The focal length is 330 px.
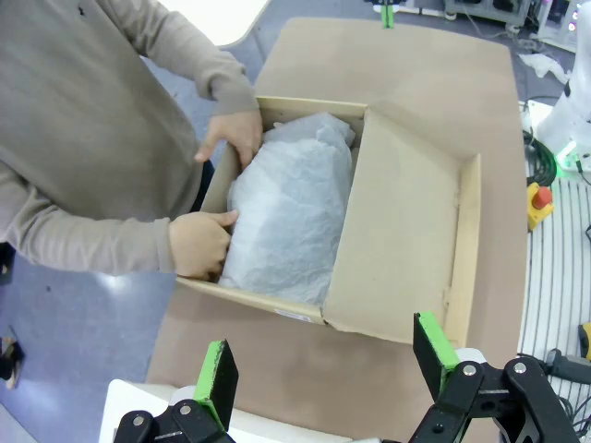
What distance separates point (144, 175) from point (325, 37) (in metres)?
0.55

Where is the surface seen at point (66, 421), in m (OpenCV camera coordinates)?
(-1.337, 1.036, 1.353)

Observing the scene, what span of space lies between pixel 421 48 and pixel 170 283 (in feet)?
4.70

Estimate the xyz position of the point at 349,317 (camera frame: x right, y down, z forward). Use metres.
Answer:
(0.055, 0.092, 0.379)

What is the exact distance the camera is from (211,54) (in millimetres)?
466

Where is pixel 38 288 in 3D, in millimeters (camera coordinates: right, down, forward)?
(-1693, 317, 1653)

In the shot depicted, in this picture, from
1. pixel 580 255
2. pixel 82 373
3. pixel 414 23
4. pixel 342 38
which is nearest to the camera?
pixel 580 255

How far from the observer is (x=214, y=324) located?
1.723 feet

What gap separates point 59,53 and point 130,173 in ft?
0.79

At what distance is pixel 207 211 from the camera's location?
493 mm

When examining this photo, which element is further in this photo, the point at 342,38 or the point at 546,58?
the point at 546,58

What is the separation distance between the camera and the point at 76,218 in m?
0.39

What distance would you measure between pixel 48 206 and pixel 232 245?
285 mm

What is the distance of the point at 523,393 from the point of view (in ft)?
0.25

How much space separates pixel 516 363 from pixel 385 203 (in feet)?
1.18

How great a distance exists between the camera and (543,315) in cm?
54.6

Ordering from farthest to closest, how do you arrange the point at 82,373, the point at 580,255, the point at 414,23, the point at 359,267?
the point at 414,23, the point at 82,373, the point at 580,255, the point at 359,267

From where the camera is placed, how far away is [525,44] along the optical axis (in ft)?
5.89

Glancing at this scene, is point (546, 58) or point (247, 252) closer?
point (247, 252)

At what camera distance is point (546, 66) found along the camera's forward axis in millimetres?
1638

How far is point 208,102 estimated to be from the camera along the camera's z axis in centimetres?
187.1

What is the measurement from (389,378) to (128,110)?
0.59 meters
